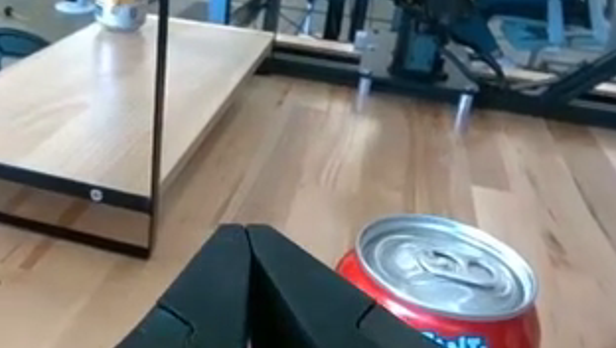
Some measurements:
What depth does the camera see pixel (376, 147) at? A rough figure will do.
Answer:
61 centimeters
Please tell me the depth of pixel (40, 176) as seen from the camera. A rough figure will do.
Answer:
37 centimeters
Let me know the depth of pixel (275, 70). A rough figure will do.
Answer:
76 centimeters
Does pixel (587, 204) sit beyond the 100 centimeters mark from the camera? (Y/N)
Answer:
N
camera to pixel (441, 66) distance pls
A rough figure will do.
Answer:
75 centimeters
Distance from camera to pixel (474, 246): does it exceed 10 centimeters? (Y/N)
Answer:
Y
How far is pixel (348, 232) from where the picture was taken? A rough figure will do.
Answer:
46 centimeters
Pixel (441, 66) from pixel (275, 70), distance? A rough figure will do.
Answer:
19 centimeters
